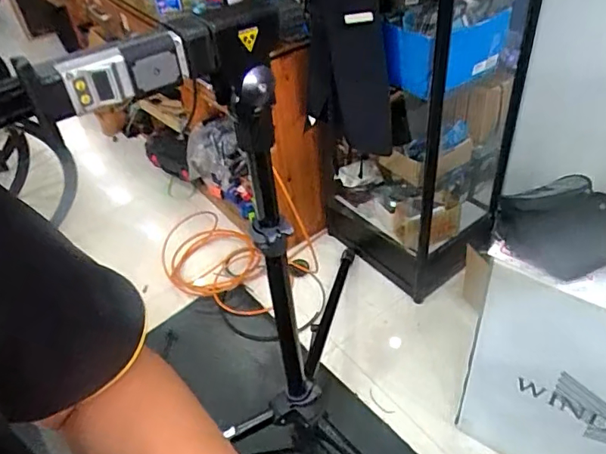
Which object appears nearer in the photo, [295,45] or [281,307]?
[281,307]

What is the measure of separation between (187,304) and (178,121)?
757 mm

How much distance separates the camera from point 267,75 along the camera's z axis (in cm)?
67.1

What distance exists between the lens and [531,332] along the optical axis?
3.487 feet

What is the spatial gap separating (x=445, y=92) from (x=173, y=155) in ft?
4.355

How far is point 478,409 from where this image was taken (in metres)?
1.329

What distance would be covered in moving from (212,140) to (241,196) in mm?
283

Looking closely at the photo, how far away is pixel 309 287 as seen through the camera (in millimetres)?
1866

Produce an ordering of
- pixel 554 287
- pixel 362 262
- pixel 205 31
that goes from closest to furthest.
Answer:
1. pixel 205 31
2. pixel 554 287
3. pixel 362 262

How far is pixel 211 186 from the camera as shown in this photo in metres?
2.257

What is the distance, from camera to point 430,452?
1.446m

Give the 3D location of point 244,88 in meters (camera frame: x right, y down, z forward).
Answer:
(-0.083, -0.198, 0.713)

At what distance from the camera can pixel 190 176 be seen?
7.639 feet

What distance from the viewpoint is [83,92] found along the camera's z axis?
0.553 meters

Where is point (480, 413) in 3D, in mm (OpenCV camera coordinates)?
(467, 490, 1334)

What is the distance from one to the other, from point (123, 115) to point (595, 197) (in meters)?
2.378

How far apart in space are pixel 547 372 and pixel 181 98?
5.310 ft

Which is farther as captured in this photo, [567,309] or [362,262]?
[362,262]

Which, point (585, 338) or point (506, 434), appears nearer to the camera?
point (585, 338)

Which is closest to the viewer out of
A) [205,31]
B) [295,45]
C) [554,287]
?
[205,31]

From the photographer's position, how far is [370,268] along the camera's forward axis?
1915 millimetres

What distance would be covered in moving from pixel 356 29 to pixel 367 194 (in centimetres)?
71.2

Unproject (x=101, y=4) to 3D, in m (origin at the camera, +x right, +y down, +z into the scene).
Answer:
(-0.916, -1.014, 2.290)
